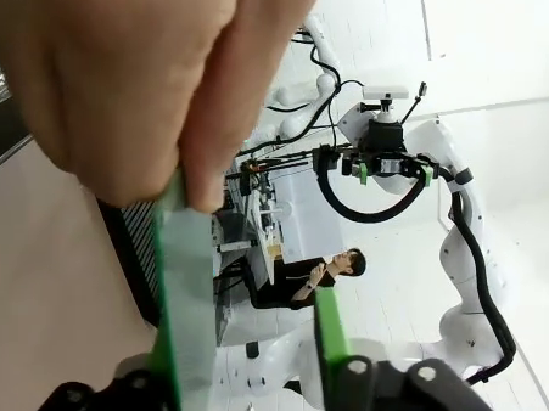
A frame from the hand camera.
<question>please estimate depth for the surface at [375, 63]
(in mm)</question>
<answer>4000 millimetres, roughly.</answer>
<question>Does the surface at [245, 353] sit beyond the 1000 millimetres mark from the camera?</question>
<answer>no</answer>
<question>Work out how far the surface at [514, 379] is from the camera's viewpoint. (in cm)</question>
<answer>279.7 centimetres.</answer>
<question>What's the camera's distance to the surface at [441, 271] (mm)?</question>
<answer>Maybe 4080 millimetres.</answer>
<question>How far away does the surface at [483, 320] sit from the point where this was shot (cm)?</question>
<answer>76.6 centimetres.</answer>
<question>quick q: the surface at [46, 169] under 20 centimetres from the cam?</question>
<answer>no</answer>
